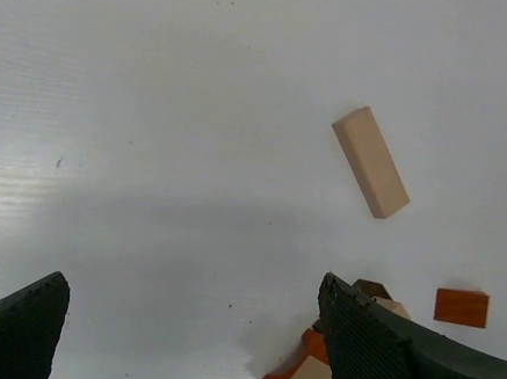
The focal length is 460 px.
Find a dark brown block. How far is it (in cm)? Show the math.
Position in the image: (457, 306)
Edge pixels: (459, 324), (463, 291)
Apparent size = sqrt((463 - 459)**2 + (324 - 291)**2) = 33 px
Actual size ~ 2.9 cm
Distance = focal length * actual size / apparent size = 460 * 2.9 / 33 = 40.4 cm
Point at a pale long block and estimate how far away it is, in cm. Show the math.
Position in the image: (356, 131)
Edge pixels: (350, 114), (394, 213)
Apparent size = sqrt((394 - 350)**2 + (213 - 114)**2) = 108 px
Actual size ~ 8.9 cm
Distance = focal length * actual size / apparent size = 460 * 8.9 / 108 = 37.9 cm
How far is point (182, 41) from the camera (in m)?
0.329
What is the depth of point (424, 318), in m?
0.410
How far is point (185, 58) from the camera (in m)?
0.330
